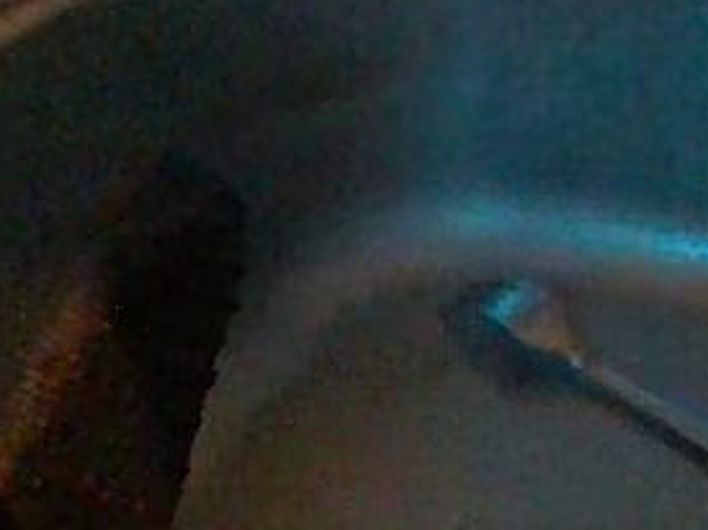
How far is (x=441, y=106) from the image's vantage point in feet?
1.428

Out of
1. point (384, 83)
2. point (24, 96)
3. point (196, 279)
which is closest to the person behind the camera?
point (196, 279)

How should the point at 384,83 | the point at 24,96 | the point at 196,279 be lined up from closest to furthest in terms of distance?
the point at 196,279 < the point at 24,96 < the point at 384,83

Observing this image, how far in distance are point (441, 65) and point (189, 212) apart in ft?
1.149

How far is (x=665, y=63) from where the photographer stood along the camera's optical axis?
0.384 meters

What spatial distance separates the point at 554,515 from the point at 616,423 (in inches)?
1.76

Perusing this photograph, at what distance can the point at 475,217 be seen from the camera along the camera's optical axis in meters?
0.451

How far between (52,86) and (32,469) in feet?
1.013

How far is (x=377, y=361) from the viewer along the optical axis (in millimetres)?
439

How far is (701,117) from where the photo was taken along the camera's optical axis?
387 millimetres

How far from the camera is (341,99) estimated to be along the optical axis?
431 millimetres

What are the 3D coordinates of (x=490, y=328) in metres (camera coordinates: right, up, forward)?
(0.057, -0.026, 0.431)

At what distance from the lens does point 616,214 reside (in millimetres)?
427

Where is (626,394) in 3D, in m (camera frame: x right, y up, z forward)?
(0.105, -0.050, 0.394)

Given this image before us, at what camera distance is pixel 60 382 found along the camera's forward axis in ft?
0.228

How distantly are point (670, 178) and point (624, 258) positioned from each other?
0.040 meters

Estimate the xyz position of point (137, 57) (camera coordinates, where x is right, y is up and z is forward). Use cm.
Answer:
(-7.7, 7.6, 38.0)

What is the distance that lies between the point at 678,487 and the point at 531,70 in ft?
0.565

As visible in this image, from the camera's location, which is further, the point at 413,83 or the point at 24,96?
the point at 413,83

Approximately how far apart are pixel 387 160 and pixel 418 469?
0.131m

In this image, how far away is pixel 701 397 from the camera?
0.383m

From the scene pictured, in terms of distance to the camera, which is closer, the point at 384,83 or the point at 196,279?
the point at 196,279
